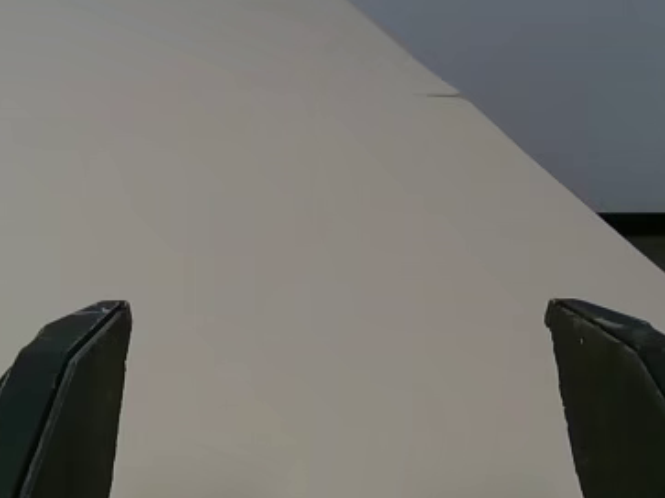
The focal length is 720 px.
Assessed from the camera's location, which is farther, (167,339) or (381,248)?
(381,248)

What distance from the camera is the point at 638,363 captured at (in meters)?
0.10

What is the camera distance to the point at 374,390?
8.50 inches

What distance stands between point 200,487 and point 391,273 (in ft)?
0.41

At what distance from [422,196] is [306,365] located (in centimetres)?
13.6

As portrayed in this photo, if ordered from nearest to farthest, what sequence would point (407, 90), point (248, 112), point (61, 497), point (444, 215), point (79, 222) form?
point (61, 497) → point (79, 222) → point (444, 215) → point (248, 112) → point (407, 90)

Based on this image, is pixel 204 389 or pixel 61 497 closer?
pixel 61 497

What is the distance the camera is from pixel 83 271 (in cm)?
23.9

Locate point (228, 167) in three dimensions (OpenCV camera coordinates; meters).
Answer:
(-0.047, -0.036, 0.325)

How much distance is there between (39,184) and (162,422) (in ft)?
0.45

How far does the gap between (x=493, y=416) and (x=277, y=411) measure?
65 mm

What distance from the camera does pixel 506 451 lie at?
204 millimetres

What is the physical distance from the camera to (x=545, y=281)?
28.8 centimetres

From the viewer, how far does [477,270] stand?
28.6 centimetres

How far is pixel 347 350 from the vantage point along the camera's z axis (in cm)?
23.0

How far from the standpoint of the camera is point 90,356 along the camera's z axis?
0.325 feet

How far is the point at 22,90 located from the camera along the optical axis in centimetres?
35.8

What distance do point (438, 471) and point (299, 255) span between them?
10.6cm

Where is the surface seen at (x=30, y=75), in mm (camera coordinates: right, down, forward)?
(-160, -91, 376)

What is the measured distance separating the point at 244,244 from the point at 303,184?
61 millimetres

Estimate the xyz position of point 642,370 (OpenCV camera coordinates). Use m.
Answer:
(0.040, 0.016, 0.095)

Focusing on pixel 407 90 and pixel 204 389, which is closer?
pixel 204 389

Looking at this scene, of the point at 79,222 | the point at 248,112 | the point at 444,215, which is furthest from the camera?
the point at 248,112
